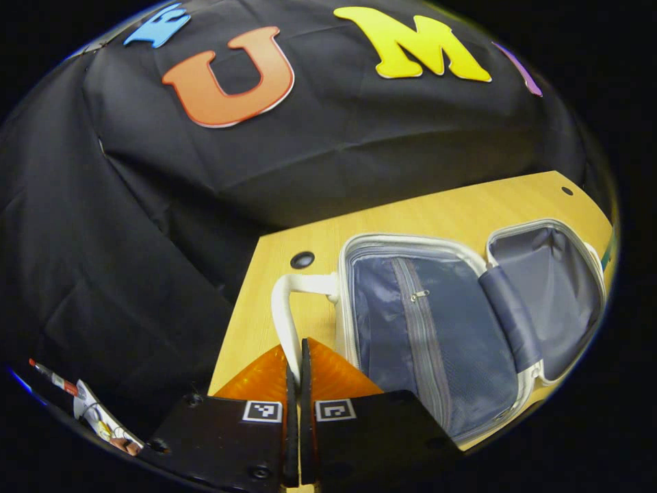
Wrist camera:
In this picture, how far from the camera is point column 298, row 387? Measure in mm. It's roughly 86 millimetres from the lens.
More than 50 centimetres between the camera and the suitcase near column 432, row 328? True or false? False.
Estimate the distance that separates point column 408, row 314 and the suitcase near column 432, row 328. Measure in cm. I'd say 3.2 centimetres.
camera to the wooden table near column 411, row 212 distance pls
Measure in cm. Around 44.4 centimetres.
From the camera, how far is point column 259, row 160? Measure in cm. Estimated at 41.2 centimetres.
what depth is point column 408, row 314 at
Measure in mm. 212 millimetres.
